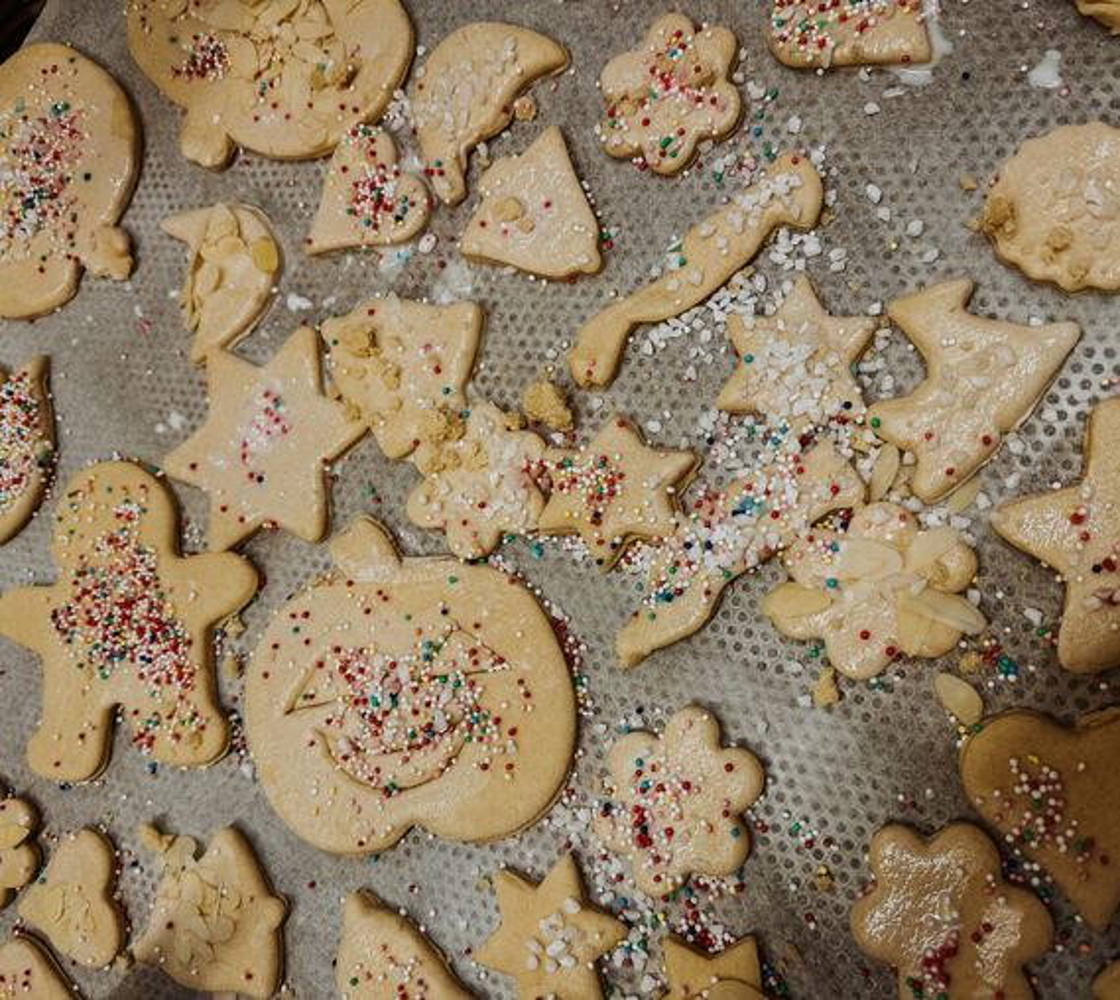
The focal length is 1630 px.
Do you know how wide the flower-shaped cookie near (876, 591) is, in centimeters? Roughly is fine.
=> Around 5cm, I'd say.
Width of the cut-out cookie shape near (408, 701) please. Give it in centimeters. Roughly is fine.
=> I'd say 8cm.
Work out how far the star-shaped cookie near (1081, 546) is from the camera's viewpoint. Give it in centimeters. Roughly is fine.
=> The camera is 37cm from the star-shaped cookie near (1081, 546).
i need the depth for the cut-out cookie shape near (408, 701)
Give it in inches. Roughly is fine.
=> The cut-out cookie shape near (408, 701) sits about 17in away.
